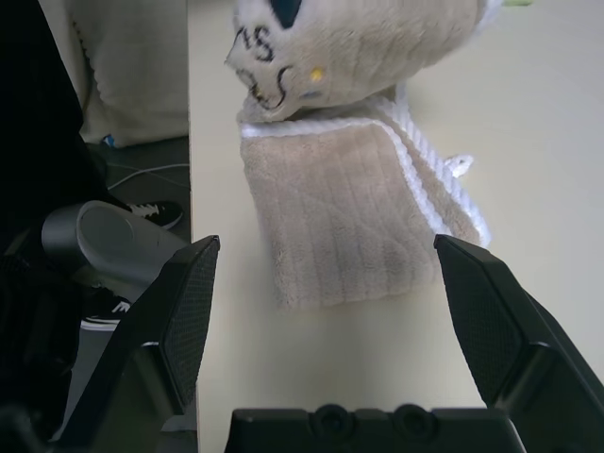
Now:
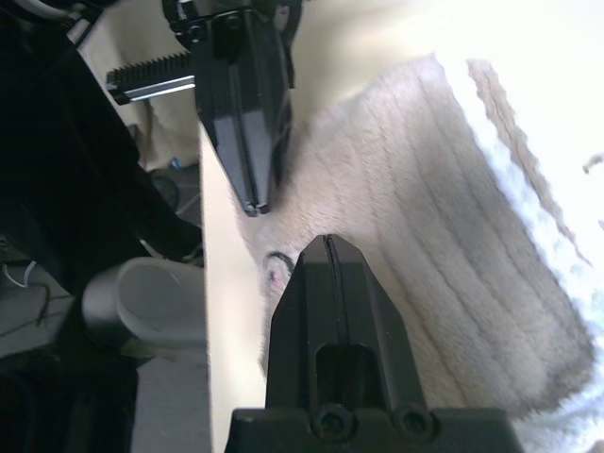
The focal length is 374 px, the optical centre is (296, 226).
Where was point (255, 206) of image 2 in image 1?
moved
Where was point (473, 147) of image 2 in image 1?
[382, 135]
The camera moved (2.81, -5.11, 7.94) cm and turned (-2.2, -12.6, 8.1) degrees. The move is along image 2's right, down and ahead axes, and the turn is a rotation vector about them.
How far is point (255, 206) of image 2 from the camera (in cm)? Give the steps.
Same point in image 1: it moved, so can't triangulate
Depth by eye ≈ 17.2 cm
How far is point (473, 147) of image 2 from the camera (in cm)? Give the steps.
Same point in image 1: (382, 135)
Lens distortion: small
Without the rotation = (382, 135) rotated by (2.2, 12.6, -8.1) degrees = (459, 94)
Shift in y = 94 - 147 = -53 px
Pixels from centre = 94 - 226 = -132 px
Depth = (focal length · move down - pixels from centre · move ahead) / shift = (374 · (-5.11) - (-132) · 7.94) / (-53) = (-1911.14 - (-1048.08)) / (-53) = -863.06 / (-53) = 16.3 cm
